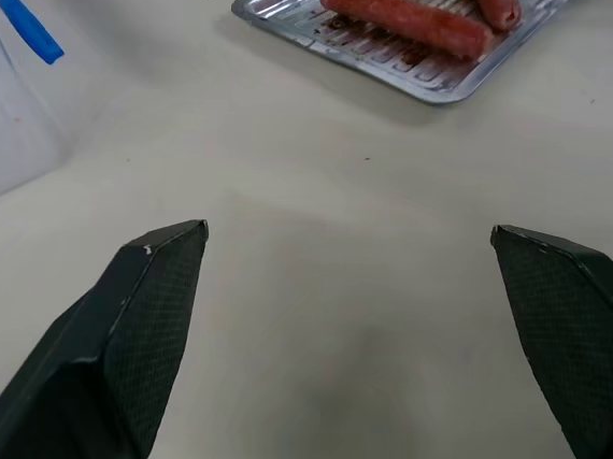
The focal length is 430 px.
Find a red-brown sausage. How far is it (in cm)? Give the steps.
Position in the image: (453, 32)
Edges: (400, 34), (412, 1)
Apparent size = √((412 - 400)² + (34 - 1)²) = 35 px
True size ≈ 1.8 cm
Depth = focal length · true size / apparent size = 430 · 1.8 / 35 = 22.1 cm
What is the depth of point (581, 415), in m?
0.07
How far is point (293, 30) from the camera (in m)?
0.23
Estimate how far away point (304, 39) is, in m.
0.23
